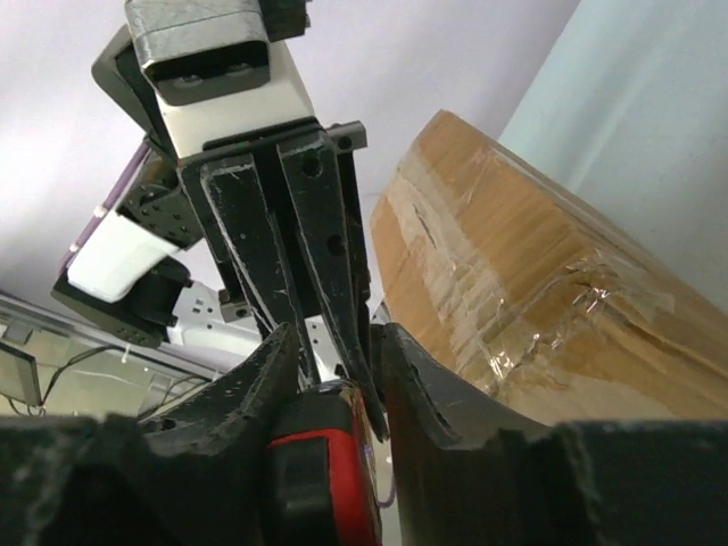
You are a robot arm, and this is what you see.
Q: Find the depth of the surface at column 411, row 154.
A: Roughly 442 millimetres from the viewpoint.
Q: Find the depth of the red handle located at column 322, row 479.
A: Roughly 86 millimetres from the viewpoint.
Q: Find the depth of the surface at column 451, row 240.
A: Roughly 312 millimetres from the viewpoint.
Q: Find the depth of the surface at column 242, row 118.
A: Roughly 192 millimetres from the viewpoint.
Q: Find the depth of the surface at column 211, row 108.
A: Roughly 189 millimetres from the viewpoint.
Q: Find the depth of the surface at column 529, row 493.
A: Roughly 46 millimetres from the viewpoint.
